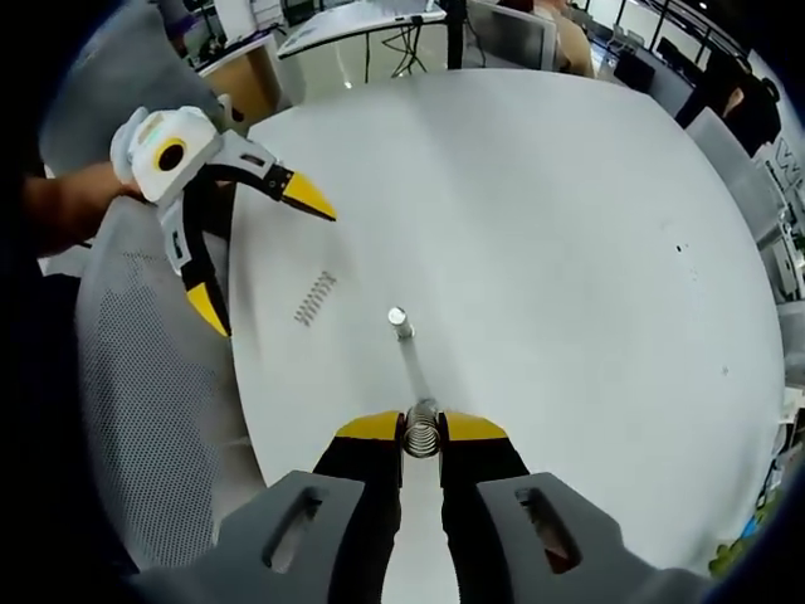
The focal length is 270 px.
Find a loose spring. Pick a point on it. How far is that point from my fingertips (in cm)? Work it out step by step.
Where the fingertips would meet: at (420, 418), depth ≈ 12.5 cm
Loose spring: at (316, 298), depth ≈ 23.9 cm
Forward = object depth - fingertip depth = 23.9 - 12.5 = 11.4 cm
Right of the fingertips ≈ -9.4 cm
Down from the fingertips ≈ -6.0 cm
Straight-line distance = √(forward² + right² + down²) = √(11.4² + (-9.4)² + (-6.0)²) = 15.9 cm
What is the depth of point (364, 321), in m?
0.23
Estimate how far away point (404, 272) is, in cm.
24.4
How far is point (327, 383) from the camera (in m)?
0.21
